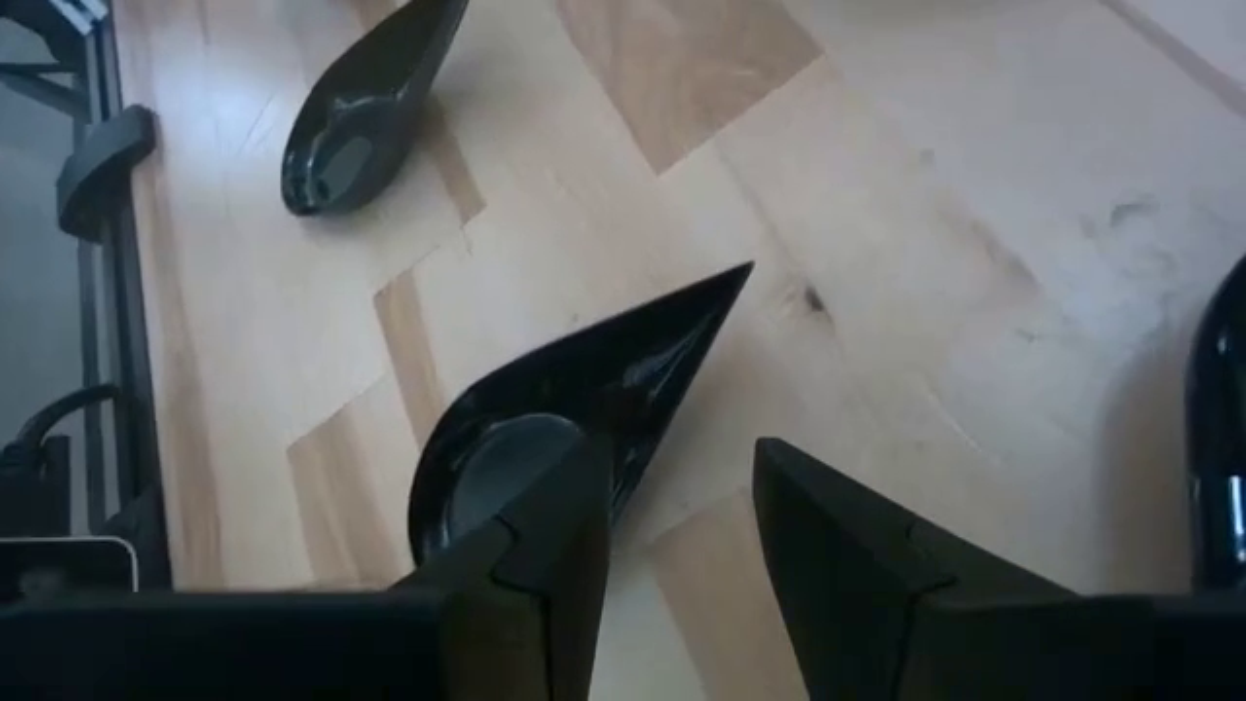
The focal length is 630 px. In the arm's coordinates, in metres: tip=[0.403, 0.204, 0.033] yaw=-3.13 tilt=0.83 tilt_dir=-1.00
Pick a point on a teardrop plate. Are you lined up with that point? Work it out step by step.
Teardrop plate: at (604, 380)
Spot straight below the gripper: (733, 475)
Offset right in the picture: about -0.018 m
Offset up in the picture: about 0.017 m
Picture right, in the arm's axes = (cos(yaw), sin(yaw)) = (cos(-3.13), sin(-3.13)) = (-1.000, -0.012)
Picture up, in the arm's axes = (-sin(yaw), cos(yaw)) = (0.012, -1.000)
Move = offset right * picture right + offset up * picture up = -0.018 * (-1.000, -0.012) + 0.017 * (0.012, -1.000) = (0.018, -0.017) m
Target = tip + move = (0.403, 0.204) + (0.018, -0.017) = (0.421, 0.187) m
Distance to move = sqrt(0.018^2 + (-0.017)^2) = 0.025 m
Lined up (within 0.02 m)? 0.025 >= 0.02, so no
